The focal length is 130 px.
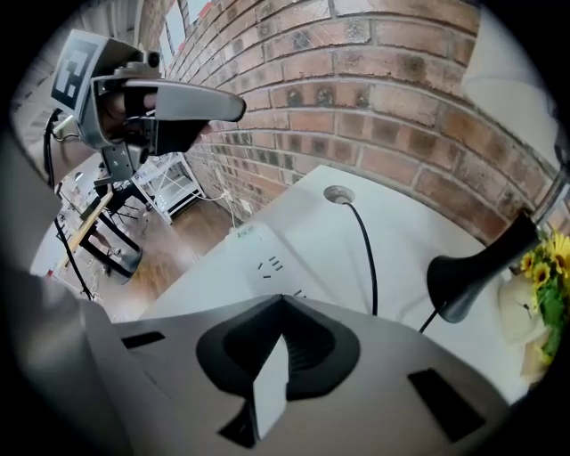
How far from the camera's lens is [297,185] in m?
0.27

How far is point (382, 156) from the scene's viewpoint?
208 mm

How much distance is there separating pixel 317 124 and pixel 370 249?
278mm

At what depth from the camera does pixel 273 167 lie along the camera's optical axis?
442 mm

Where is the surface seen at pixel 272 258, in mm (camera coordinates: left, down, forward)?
(12, 32, 135)

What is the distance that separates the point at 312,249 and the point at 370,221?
0.11 m

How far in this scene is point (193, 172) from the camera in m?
1.34

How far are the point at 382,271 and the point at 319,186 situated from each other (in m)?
0.18

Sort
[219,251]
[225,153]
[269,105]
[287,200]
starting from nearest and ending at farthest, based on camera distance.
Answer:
[219,251] → [287,200] → [269,105] → [225,153]

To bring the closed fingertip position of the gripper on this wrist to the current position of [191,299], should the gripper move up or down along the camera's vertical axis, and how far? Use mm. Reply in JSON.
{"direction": "down", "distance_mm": 38}

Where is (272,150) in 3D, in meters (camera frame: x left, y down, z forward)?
(0.034, -0.242, 0.393)

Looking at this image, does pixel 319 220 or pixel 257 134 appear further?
pixel 257 134

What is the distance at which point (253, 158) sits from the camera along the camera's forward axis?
0.48 m

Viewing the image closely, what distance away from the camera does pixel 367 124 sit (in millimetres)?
188

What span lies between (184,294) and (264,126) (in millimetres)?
445

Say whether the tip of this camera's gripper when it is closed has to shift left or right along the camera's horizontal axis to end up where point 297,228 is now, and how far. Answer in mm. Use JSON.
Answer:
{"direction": "right", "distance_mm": 26}

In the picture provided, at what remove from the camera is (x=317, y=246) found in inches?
6.71

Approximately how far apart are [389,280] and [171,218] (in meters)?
2.01

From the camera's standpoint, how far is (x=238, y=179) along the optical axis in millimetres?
685

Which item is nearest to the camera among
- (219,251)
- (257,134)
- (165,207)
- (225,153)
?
(219,251)

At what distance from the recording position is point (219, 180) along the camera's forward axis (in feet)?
2.92

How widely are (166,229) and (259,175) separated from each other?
155.4cm

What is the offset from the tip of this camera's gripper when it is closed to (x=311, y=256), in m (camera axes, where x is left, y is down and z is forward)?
(-0.041, -0.017, 0.056)

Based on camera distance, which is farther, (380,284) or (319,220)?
(319,220)

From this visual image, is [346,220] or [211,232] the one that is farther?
[211,232]

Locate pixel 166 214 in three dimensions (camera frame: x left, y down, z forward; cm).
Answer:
(142.8, -15.8, 132.8)

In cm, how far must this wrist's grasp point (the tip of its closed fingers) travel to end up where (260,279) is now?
2.3
